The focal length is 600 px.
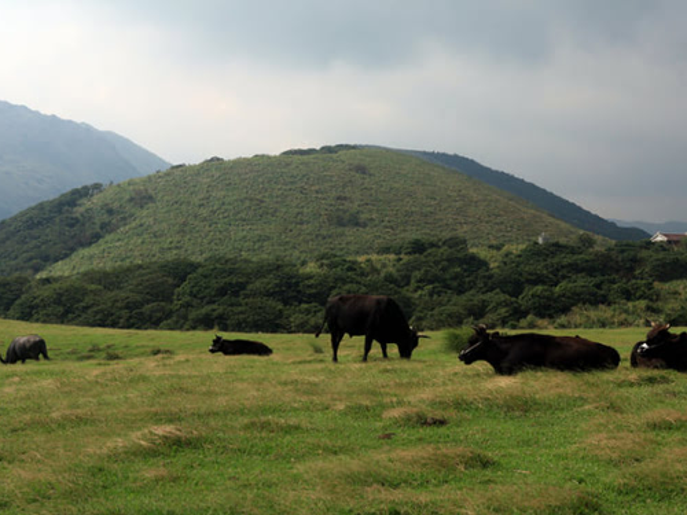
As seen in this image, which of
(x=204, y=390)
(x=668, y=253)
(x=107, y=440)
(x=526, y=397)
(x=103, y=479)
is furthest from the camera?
(x=668, y=253)

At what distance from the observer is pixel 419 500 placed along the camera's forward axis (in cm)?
603

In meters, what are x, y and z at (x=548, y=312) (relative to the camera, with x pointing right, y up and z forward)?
(19.70, -5.29, 56.85)

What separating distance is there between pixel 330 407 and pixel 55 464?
480 cm

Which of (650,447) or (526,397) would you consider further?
(526,397)

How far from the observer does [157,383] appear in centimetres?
1431

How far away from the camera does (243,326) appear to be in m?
62.0

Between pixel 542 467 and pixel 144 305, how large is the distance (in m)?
67.7

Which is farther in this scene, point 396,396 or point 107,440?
point 396,396

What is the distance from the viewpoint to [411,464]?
7.21 metres

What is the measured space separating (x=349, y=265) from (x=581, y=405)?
6707cm

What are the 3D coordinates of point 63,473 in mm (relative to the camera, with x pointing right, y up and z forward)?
(-3368, -2601, 7208)

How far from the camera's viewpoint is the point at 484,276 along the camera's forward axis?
240ft

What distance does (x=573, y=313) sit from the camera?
55016 millimetres

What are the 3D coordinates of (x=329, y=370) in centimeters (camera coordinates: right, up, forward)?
(-39, -307, 1622)

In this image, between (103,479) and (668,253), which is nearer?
(103,479)

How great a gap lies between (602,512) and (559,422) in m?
3.72

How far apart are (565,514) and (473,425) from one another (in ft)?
12.4

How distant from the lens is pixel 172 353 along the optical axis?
2951 centimetres

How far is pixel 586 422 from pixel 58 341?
35319 mm

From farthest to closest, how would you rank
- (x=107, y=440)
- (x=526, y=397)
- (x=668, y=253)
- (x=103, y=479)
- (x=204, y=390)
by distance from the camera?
(x=668, y=253)
(x=204, y=390)
(x=526, y=397)
(x=107, y=440)
(x=103, y=479)

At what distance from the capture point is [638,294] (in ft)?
195

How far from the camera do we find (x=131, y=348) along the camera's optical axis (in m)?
33.5
